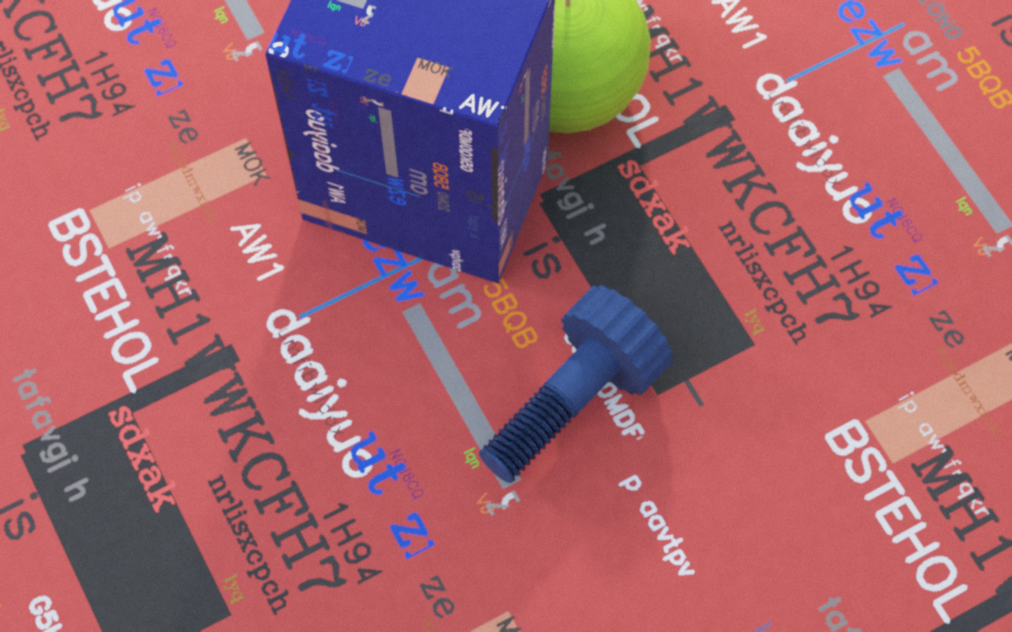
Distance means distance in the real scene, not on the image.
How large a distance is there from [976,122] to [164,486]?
409 mm

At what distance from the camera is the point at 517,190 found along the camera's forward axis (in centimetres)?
79.1

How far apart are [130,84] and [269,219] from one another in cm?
9.9

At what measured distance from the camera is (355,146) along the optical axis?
29.61 inches

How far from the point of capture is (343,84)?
2.320 ft

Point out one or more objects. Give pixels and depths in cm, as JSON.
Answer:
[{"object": "box", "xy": [417, 121], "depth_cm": 71.3}]

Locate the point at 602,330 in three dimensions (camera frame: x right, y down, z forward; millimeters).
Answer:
(40, 6, 766)

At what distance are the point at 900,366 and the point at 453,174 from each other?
0.728ft

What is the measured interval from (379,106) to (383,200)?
0.083m

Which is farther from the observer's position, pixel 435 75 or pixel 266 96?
pixel 266 96

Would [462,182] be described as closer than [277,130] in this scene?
Yes

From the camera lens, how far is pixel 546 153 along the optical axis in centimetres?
84.0

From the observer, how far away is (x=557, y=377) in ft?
2.541

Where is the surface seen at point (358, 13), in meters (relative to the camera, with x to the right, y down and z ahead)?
(-0.057, -0.118, 0.714)

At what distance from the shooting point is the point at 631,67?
81.2 cm

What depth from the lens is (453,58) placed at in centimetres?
70.6

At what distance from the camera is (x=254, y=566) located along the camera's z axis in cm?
77.4

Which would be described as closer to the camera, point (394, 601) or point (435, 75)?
point (435, 75)
